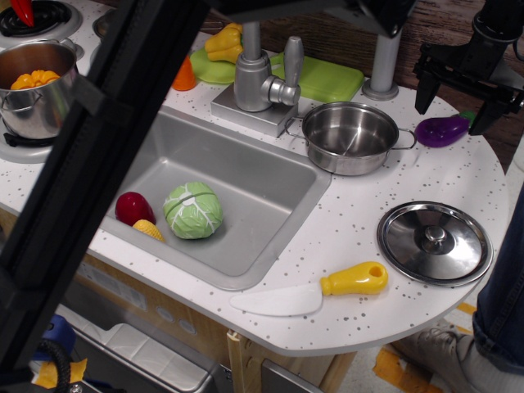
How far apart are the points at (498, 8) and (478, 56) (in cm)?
4.6
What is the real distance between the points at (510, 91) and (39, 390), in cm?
43.3
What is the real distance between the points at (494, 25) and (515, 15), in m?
0.019
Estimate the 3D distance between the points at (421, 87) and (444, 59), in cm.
3.5
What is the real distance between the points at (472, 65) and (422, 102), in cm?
6.6
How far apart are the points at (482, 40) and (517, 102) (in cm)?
7.8
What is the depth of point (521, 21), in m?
0.392
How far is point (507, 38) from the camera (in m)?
0.399
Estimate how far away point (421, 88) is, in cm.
47.8
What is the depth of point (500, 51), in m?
0.411
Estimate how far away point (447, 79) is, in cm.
46.5
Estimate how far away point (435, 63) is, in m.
0.462
